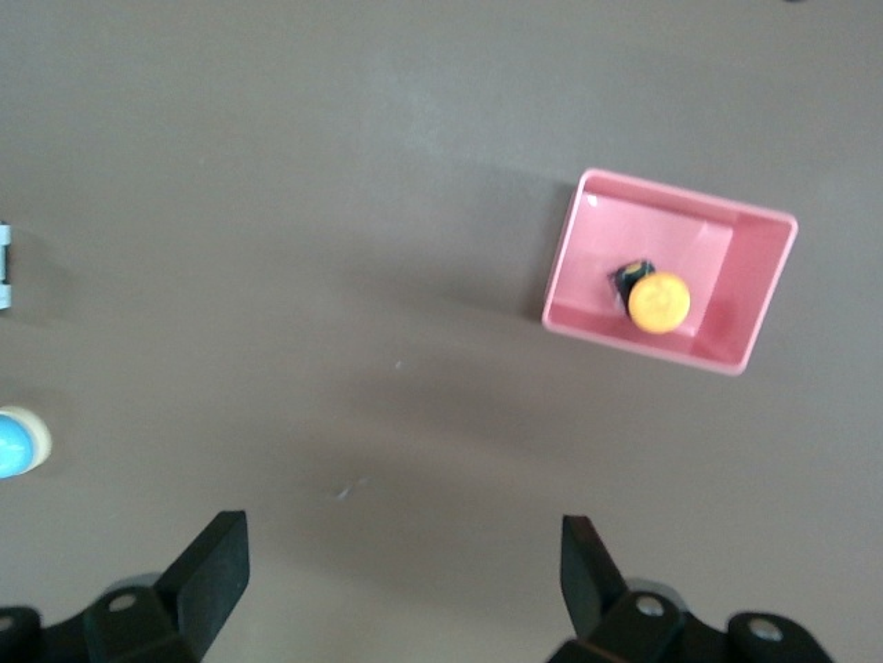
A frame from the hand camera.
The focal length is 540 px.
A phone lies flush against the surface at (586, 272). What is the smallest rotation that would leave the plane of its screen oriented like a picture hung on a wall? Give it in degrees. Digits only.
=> 90
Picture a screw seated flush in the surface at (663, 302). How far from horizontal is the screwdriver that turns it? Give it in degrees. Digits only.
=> 89
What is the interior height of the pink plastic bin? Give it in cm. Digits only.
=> 6.9
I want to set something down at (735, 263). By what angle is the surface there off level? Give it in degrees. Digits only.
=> 85
